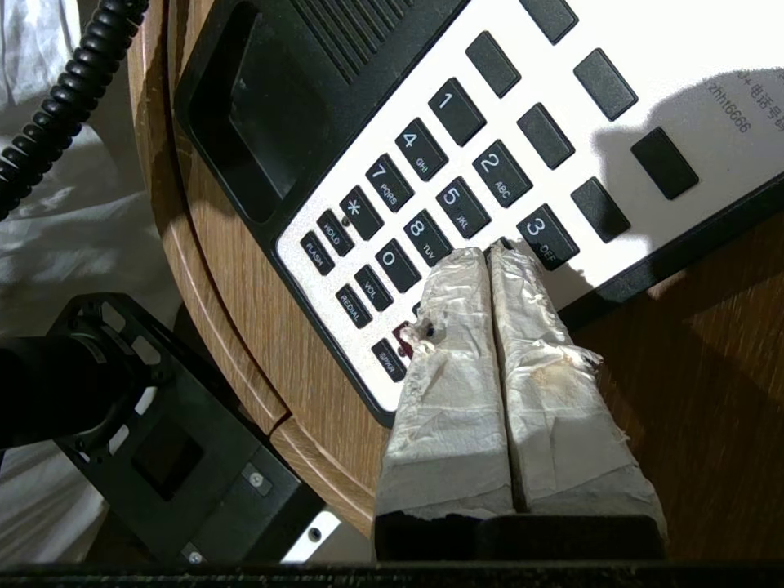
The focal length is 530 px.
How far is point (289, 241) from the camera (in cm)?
18.6
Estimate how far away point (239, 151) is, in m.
0.200
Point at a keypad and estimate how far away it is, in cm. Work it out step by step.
Position in the image: (385, 178)
Opposite edges: (374, 163), (404, 204)
Apparent span = √((404 - 374)² + (204 - 163)²) = 51 px
Actual span ≈ 1.5 cm
Distance from the camera = focal length · actual span / apparent span = 530 · 1.5 / 51 = 15.6 cm
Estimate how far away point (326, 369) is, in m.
0.229
